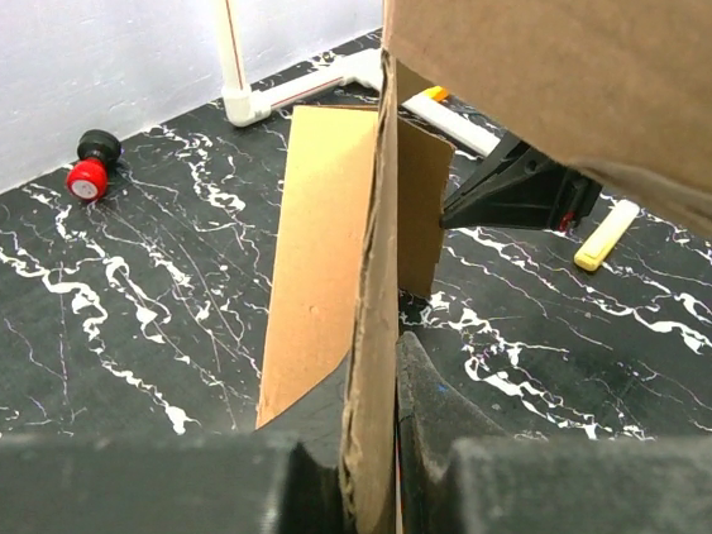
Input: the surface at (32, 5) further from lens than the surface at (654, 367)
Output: yes
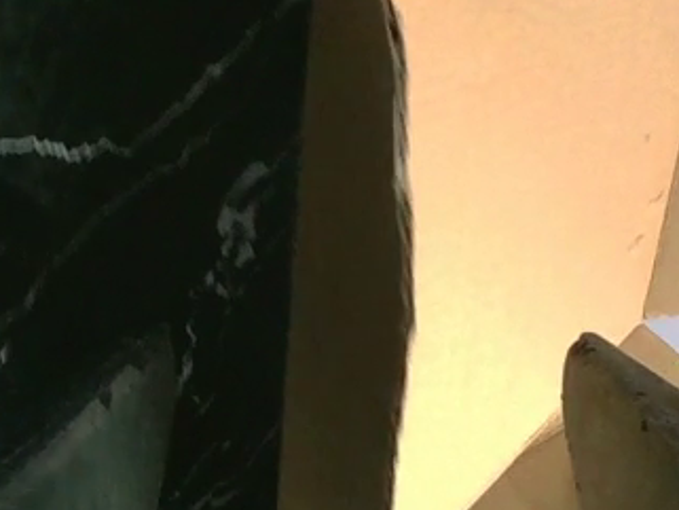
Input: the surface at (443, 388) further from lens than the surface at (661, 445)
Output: yes
